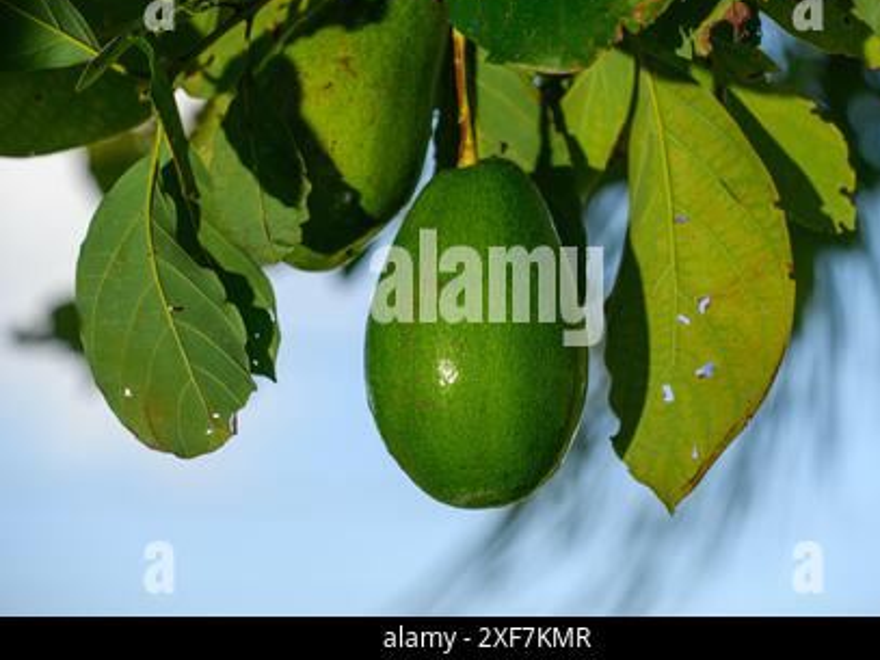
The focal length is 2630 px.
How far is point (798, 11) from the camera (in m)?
0.937
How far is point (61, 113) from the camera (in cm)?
100.1
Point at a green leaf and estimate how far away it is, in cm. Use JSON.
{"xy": [695, 286], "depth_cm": 96.8}
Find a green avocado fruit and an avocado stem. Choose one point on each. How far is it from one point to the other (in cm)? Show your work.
Green avocado fruit: pixel (470, 364), depth ≈ 92.5 cm
Avocado stem: pixel (463, 100), depth ≈ 97.1 cm
Offset across the image ≈ 9.7 cm
Depth offset = 97.1 − 92.5 = 4.6 cm
Total distance = √(offset across the image² + depth offset²) = √(9.7² + 4.6²) = 10.7 cm
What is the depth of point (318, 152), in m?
0.949
